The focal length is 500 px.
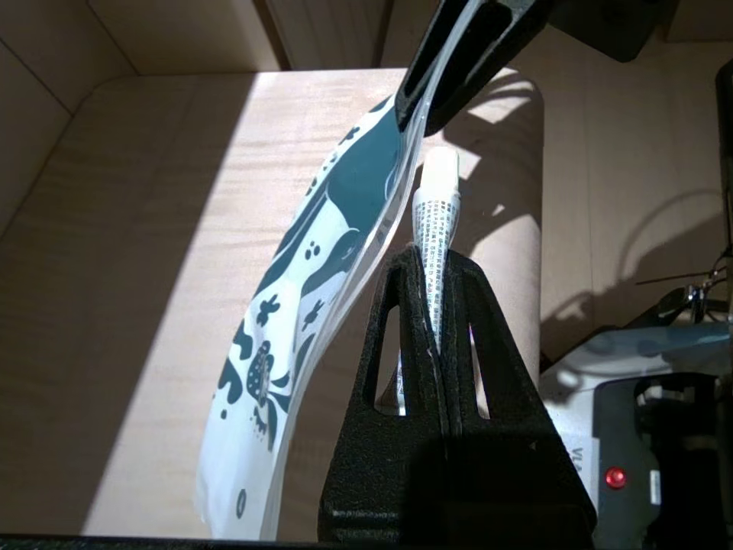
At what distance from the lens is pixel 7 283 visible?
334mm

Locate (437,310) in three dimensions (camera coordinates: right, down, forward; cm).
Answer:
(1.5, 0.7, 10.6)

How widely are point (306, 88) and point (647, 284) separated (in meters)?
0.874

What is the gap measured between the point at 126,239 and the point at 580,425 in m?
0.632

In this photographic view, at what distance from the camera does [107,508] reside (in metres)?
0.250

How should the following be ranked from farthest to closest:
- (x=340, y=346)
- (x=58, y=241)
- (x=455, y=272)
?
(x=58, y=241) → (x=340, y=346) → (x=455, y=272)

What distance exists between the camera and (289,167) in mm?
340

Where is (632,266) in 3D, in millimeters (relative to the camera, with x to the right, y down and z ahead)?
(546, -17, 1001)

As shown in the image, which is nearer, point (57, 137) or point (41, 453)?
point (41, 453)

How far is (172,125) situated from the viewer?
0.383 m

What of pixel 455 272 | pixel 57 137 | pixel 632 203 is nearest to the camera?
pixel 455 272

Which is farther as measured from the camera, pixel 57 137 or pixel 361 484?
pixel 57 137

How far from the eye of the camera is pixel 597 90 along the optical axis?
4.044 feet

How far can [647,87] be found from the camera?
1.213 metres

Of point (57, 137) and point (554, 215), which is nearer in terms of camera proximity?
point (57, 137)

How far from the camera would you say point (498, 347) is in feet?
0.318

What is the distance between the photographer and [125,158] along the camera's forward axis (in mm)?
374

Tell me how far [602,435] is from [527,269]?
0.519m

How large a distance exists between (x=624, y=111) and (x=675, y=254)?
0.402m

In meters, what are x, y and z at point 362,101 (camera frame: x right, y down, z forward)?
(-0.003, -0.123, 0.356)

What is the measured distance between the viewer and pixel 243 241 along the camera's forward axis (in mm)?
317

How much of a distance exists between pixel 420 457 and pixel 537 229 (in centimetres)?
24.9

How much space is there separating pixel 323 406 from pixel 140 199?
20.3 centimetres
